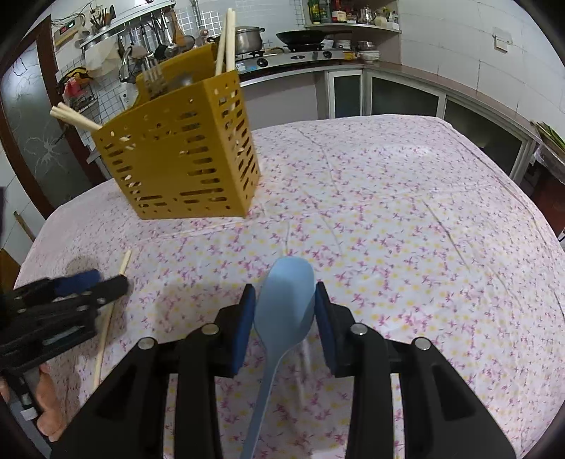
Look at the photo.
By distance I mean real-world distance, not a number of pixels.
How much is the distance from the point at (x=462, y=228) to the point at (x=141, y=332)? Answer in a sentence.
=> The straight-line distance between the point at (x=462, y=228) and the point at (x=141, y=332) is 11.6 in.
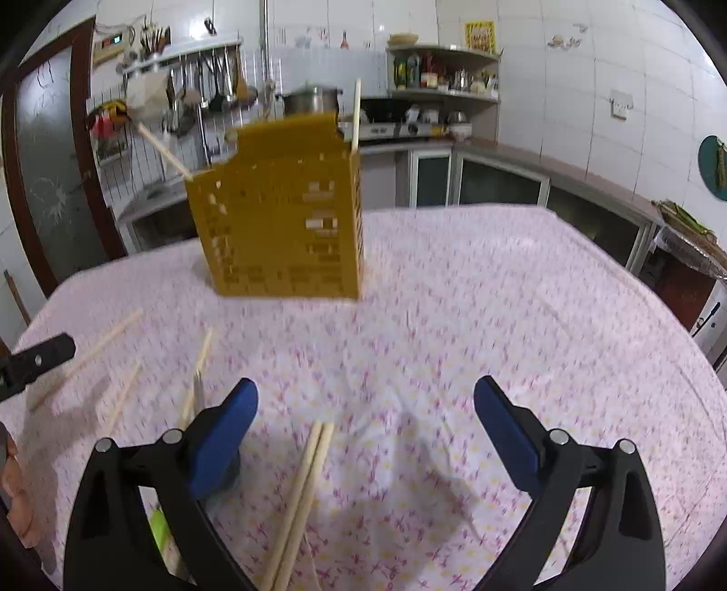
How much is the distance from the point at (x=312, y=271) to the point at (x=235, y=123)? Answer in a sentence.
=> The straight-line distance between the point at (x=312, y=271) and the point at (x=235, y=123) is 51.5 in.
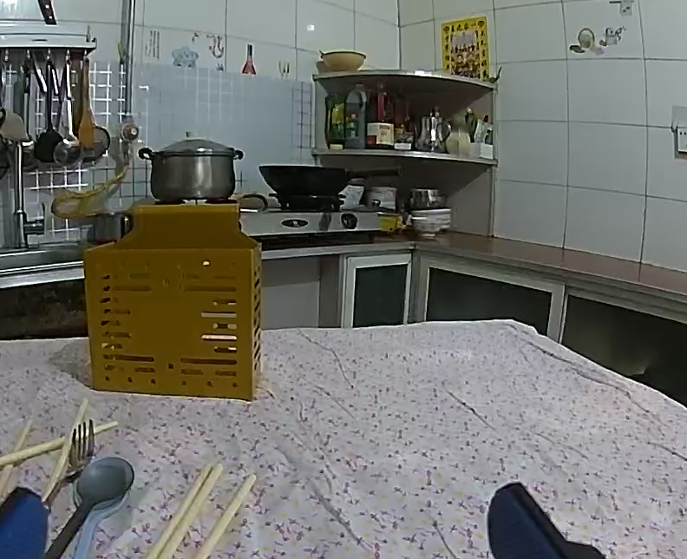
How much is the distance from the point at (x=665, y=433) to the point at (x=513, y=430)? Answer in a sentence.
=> The straight-line distance between the point at (x=665, y=433) and the point at (x=513, y=430) is 5.6 in.
